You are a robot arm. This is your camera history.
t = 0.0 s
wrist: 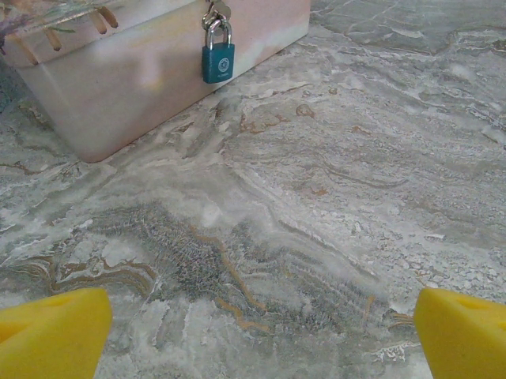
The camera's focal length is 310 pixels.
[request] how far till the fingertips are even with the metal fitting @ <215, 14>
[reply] ~17.0cm
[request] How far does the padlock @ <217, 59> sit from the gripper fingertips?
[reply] ~18.6cm
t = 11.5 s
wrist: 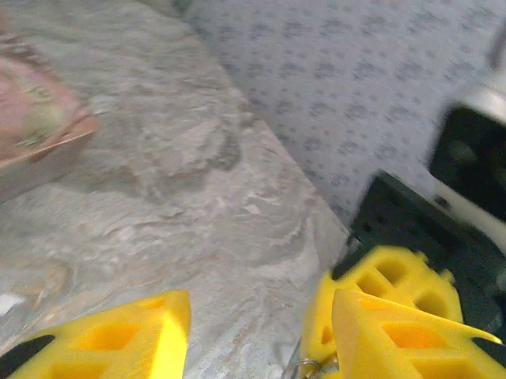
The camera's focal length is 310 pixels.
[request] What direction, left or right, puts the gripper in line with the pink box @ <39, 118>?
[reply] left
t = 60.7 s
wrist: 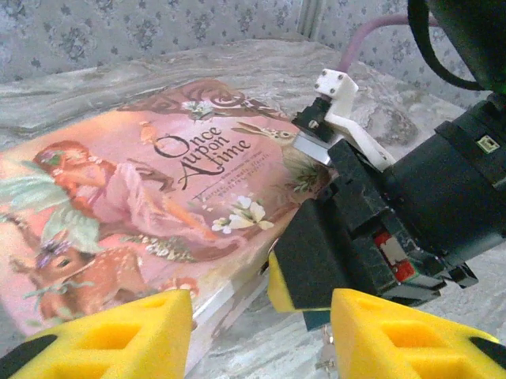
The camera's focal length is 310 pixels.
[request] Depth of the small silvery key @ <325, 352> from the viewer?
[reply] ~22.4cm
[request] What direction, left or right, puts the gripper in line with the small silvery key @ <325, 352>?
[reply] right
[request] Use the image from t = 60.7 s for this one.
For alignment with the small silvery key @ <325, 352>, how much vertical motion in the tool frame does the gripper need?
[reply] down by 13.3cm
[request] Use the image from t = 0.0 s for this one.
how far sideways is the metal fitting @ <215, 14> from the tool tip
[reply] left by 2.9cm
